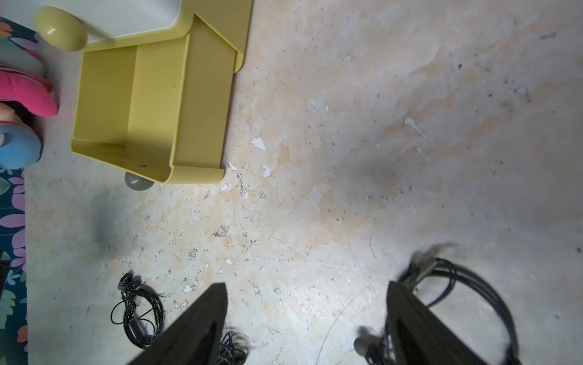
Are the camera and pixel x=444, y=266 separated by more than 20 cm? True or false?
False
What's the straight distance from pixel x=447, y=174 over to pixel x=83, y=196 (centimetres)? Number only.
53.6
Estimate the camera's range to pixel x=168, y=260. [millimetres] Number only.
265
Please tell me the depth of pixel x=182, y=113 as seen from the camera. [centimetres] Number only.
17.7
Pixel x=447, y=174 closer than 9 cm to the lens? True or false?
False
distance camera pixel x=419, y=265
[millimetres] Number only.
153
